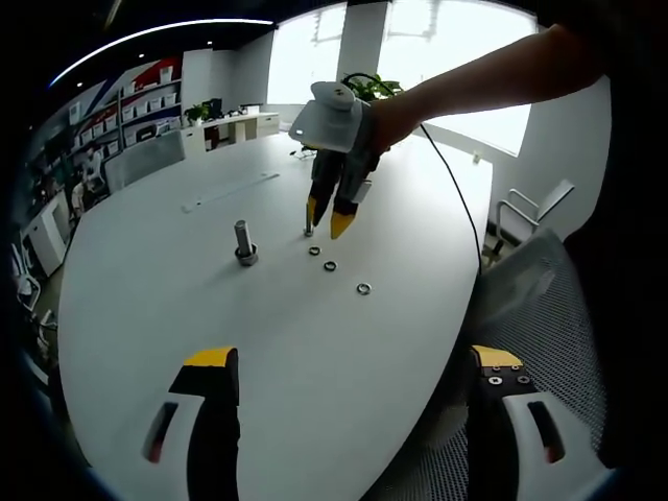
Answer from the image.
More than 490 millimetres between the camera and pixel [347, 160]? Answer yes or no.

No.

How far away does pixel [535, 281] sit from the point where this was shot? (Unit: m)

Approx. 0.212 metres.

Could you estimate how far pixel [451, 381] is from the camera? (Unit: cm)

Approx. 20.1 centimetres.

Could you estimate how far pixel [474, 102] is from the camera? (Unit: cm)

Approx. 19.4 centimetres.

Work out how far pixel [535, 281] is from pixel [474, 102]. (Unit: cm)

Approx. 24.5 centimetres.

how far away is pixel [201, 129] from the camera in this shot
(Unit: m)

Approx. 1.779 metres.

